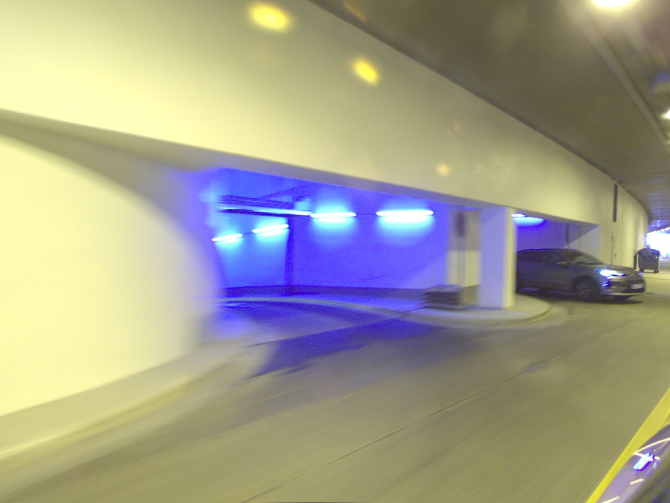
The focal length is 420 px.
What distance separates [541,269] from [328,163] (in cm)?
1113

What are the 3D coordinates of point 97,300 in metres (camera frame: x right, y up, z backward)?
(-2.34, -0.46, -3.99)

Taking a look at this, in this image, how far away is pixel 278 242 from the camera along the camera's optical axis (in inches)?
583

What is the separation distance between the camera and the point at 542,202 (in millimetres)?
11369

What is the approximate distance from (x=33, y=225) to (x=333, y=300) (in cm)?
910

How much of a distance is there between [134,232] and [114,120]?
128 cm

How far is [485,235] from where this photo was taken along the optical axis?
33.2 ft

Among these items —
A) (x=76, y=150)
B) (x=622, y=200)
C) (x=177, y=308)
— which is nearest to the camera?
(x=76, y=150)

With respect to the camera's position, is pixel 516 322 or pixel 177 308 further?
pixel 516 322

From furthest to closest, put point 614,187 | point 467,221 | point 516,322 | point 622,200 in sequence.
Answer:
point 622,200
point 614,187
point 467,221
point 516,322

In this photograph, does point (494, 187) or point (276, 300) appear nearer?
point (494, 187)

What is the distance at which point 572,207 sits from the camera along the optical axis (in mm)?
13346

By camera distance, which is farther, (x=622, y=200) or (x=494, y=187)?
(x=622, y=200)

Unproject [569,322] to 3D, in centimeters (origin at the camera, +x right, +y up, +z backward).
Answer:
(480, -139, -880)

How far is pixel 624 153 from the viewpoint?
14123 millimetres

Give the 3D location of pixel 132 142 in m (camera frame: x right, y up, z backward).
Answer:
(-2.02, 1.05, -4.05)

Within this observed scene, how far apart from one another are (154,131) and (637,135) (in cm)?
1280

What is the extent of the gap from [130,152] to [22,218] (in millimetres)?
1323

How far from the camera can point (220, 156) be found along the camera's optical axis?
4.63m

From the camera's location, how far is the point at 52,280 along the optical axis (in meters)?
3.59

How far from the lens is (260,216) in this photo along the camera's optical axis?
608 inches

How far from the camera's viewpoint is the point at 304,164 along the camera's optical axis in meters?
5.17

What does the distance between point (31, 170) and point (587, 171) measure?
1603 centimetres
